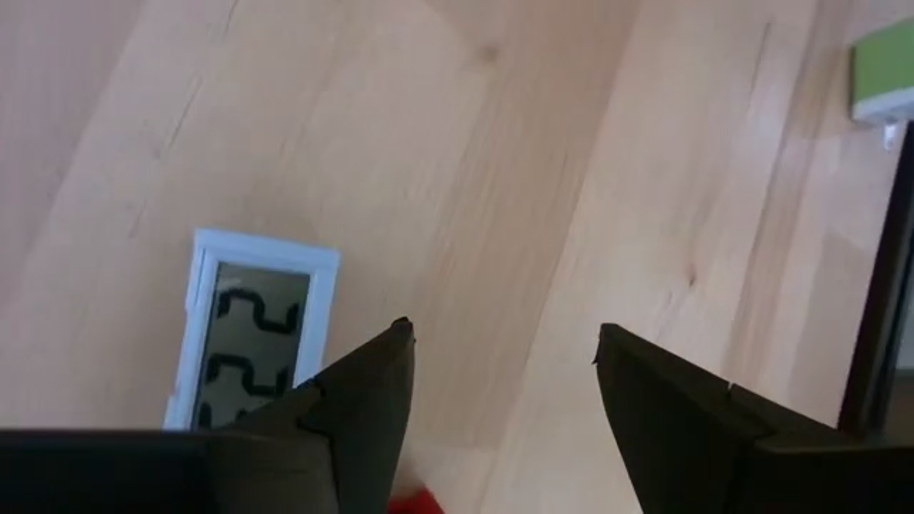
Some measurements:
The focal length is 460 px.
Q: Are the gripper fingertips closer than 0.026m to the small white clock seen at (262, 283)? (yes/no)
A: No
